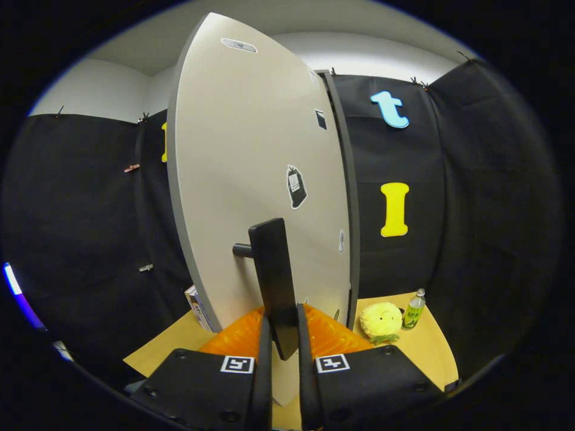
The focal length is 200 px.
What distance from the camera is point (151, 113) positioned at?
85.1cm

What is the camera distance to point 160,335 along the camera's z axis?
1.761ft

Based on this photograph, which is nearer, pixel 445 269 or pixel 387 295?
pixel 445 269

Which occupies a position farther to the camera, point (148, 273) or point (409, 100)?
point (148, 273)

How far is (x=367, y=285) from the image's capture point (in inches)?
37.67

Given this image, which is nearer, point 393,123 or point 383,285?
point 393,123

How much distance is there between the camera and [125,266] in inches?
29.73

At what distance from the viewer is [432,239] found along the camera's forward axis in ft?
2.81

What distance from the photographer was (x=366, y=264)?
0.94 m

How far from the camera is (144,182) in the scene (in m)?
0.91

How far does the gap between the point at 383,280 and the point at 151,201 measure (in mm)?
1396

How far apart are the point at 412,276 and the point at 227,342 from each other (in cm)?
116.5

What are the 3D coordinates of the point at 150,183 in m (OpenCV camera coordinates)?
(-0.779, -0.219, 0.906)

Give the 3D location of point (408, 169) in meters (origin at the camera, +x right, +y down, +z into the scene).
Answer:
(0.601, -0.268, 0.819)

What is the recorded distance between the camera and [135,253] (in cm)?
83.3

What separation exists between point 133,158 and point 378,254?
5.020ft

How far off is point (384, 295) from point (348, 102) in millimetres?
1216

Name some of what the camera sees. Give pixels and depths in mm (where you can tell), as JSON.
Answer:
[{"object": "black bar handle", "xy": [272, 270]}, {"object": "yellow plush toy", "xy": [380, 321], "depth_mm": 542}, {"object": "shoe cabinet door", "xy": [251, 155]}, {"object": "small box", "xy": [196, 304], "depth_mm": 585}, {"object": "small green bottle", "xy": [412, 309], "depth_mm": 500}]
